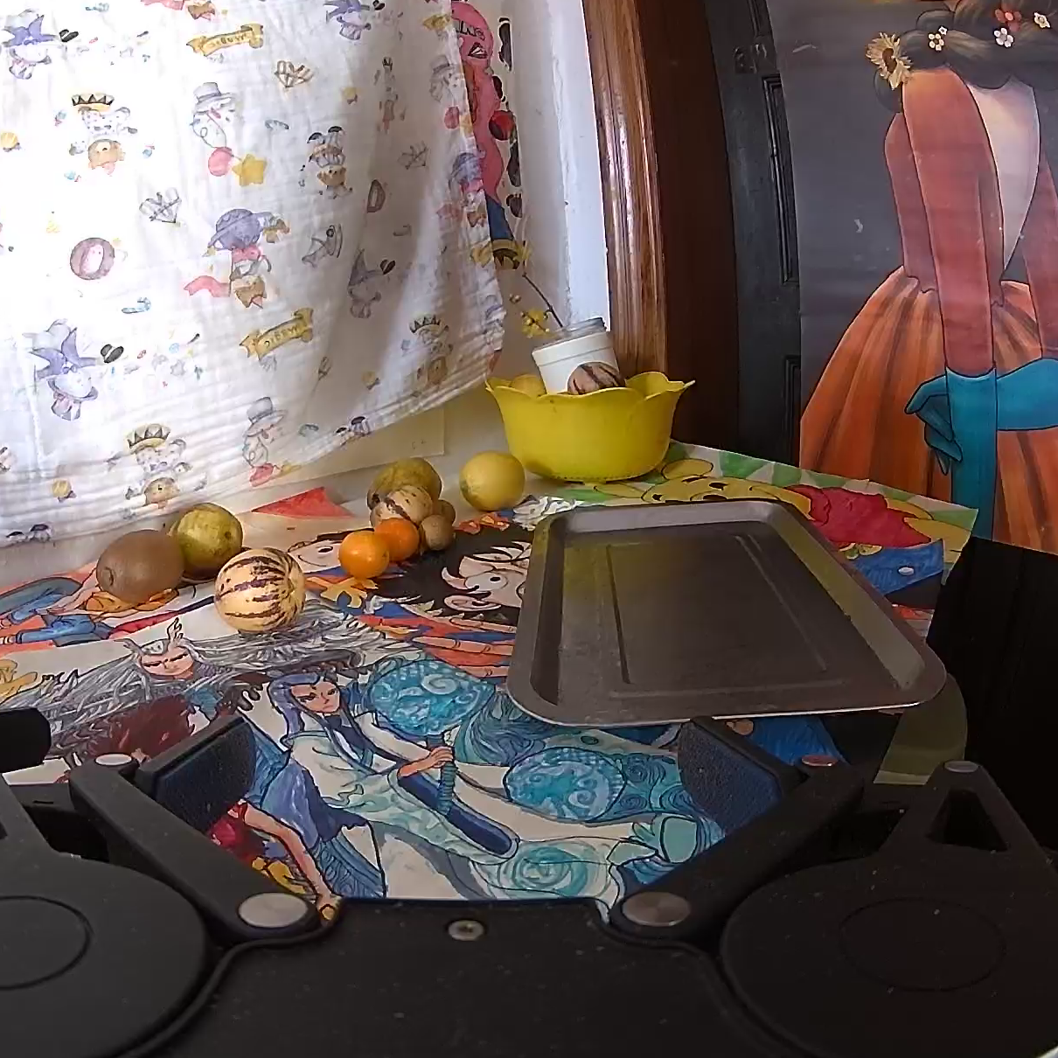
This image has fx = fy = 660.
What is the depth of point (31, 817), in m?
0.070
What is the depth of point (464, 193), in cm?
61.8
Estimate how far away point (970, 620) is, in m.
0.680
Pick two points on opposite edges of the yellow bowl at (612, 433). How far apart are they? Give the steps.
Physical size ≈ 16.5 cm
Opposite edges: (505, 430), (671, 426)
Size in pixels = √((671 − 505)² + (430 − 426)²) = 166 px
